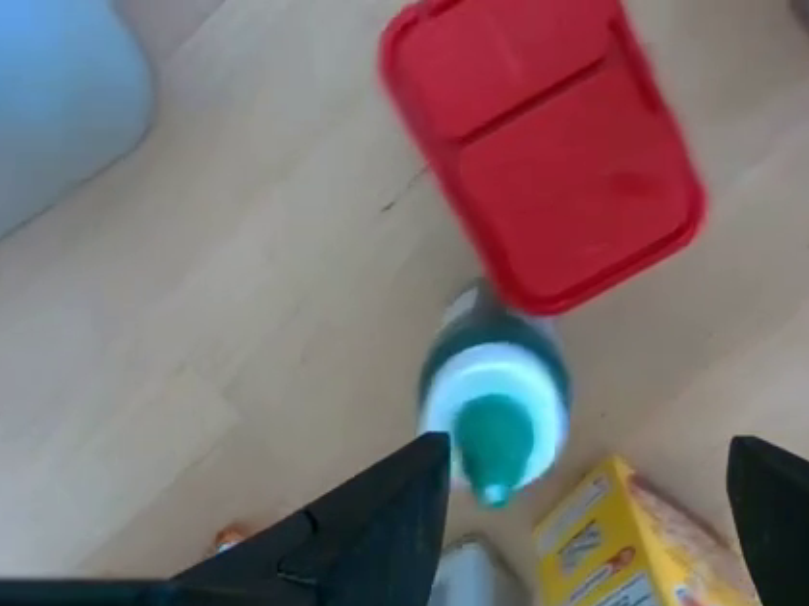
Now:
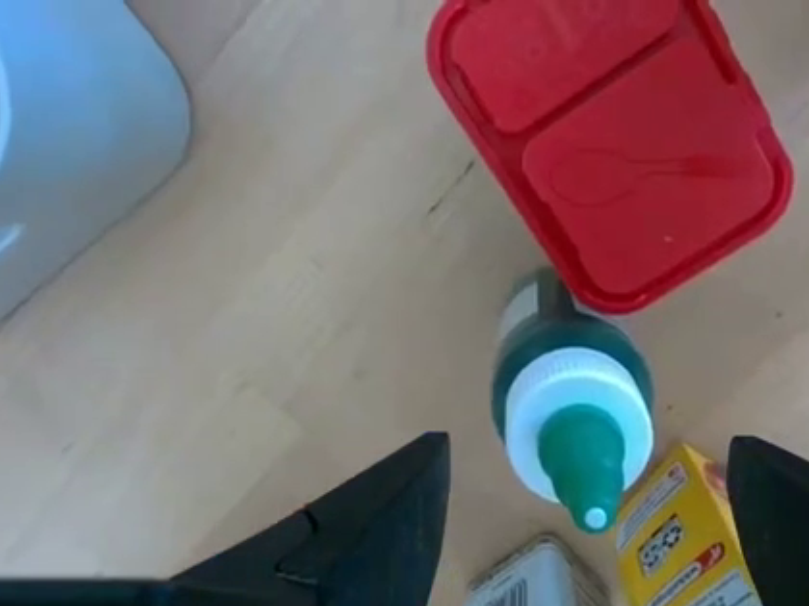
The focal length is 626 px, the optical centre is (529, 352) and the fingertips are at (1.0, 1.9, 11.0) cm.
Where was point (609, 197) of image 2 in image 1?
[538, 205]
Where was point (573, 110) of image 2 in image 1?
[509, 122]
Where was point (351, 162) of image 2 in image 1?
[307, 157]
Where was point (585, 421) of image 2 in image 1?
[500, 411]
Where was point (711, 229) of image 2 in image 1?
[632, 242]
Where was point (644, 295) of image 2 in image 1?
[567, 299]
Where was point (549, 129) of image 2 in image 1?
[486, 138]
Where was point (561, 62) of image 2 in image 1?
[501, 77]
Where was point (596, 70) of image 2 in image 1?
[533, 87]
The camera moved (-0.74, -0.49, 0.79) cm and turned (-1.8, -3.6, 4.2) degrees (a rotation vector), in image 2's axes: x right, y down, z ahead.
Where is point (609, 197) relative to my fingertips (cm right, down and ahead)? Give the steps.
Match in image 1: (538, 205)
Lens distortion: small
With the camera's turn undone = (538, 205) rotated by (1.8, 3.6, -4.2) degrees = (566, 182)
Disparity in x = 566 - 609 = -43 px
Pixels from centre = 566 - 529 = 37 px
Depth = (focal length * move right - pixels from centre * move ahead) / disparity = (626 * (-0.74) - 37 * 0.79) / (-43) = (-463.24 - 29.23) / (-43) = -492.47 / (-43) = 11.5 cm
Right of the camera = (x - centre x) * depth / focal length = (609 - 529) * 11.5 / 626 = 1.5 cm
Down from the camera = (y - centre y) * depth / focal length = (197 - 352) * 11.5 / 626 = -2.8 cm
Offset = (right, down, depth) - fingertips = (1.5, -2.8, 11.5) - (1.0, 1.9, 11.0) = (0.5, -4.7, 0.5) cm
Between the fingers? no
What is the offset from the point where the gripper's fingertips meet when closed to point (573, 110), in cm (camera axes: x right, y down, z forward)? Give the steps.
Match in image 1: (509, 122)
Lens distortion: small
With the camera's turn undone = (509, 122) rotated by (1.8, 3.6, -4.2) degrees = (531, 100)
Disparity in x = 531 - 573 = -42 px
Pixels from centre = 531 - 529 = 2 px
Depth = (focal length * move right - pixels from centre * move ahead) / disparity = (626 * (-0.74) - 2 * 0.79) / (-42) = (-463.24 - 1.58) / (-42) = -464.82 / (-42) = 11.1 cm
Right of the camera = (x - centre x) * depth / focal length = (573 - 529) * 11.1 / 626 = 0.8 cm
Down from the camera = (y - centre y) * depth / focal length = (110 - 352) * 11.1 / 626 = -4.3 cm
Offset = (right, down, depth) - fingertips = (0.8, -4.3, 11.1) - (1.0, 1.9, 11.0) = (-0.2, -6.2, 0.1) cm
Between the fingers? no
